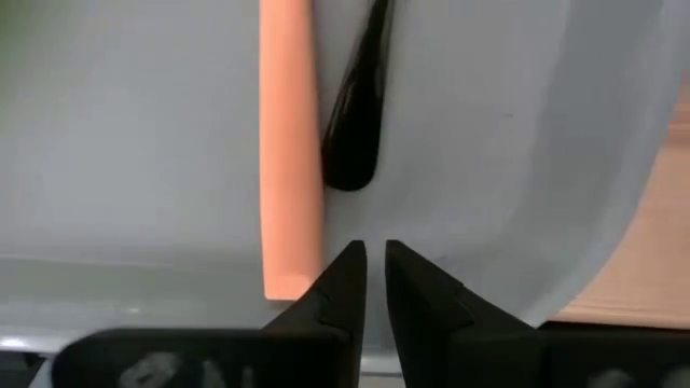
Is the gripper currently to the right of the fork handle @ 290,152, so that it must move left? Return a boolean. True
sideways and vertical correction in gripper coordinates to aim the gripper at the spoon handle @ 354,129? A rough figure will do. Left: 1 cm, then up: 4 cm
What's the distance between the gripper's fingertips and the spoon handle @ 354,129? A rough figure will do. ~4 cm
